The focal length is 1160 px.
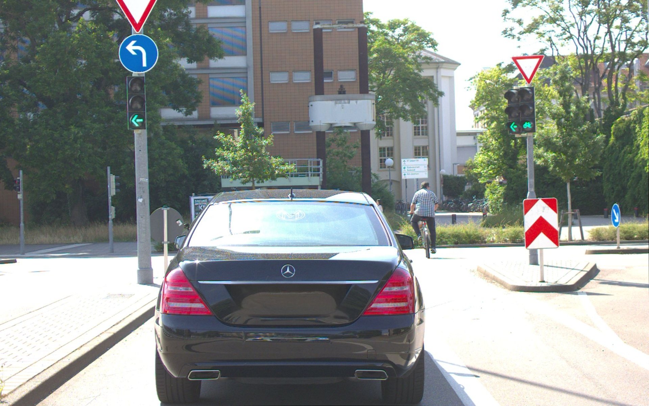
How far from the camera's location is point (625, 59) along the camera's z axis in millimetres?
73160

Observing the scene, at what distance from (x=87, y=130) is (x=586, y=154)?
24391 mm

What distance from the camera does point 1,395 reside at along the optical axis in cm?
777

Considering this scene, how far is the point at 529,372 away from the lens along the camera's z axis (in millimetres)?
9743

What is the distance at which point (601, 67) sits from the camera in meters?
74.1

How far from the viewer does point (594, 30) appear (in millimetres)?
74617

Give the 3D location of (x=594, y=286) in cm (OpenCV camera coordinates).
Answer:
(422, 135, 1798)

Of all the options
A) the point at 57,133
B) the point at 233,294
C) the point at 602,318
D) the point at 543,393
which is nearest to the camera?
the point at 233,294

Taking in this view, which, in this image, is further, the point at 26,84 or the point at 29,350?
the point at 26,84

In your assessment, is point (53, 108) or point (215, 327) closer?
point (215, 327)

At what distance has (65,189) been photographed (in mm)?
55526

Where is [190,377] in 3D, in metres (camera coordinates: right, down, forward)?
(-0.78, 1.05, 6.84)

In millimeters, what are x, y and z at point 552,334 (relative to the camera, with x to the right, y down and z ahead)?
(2451, 1430, 12341)

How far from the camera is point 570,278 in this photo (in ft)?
59.7

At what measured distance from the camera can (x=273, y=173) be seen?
4551cm

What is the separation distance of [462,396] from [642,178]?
5655 cm

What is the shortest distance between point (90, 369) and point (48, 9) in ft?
156

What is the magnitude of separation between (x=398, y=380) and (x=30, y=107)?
205ft

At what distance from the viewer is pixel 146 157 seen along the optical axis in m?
59.9

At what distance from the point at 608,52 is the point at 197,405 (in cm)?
6980

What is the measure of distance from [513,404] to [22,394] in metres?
3.47

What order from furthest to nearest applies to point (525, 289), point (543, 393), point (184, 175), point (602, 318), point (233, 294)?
point (184, 175), point (525, 289), point (602, 318), point (543, 393), point (233, 294)

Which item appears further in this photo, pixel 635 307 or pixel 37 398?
pixel 635 307
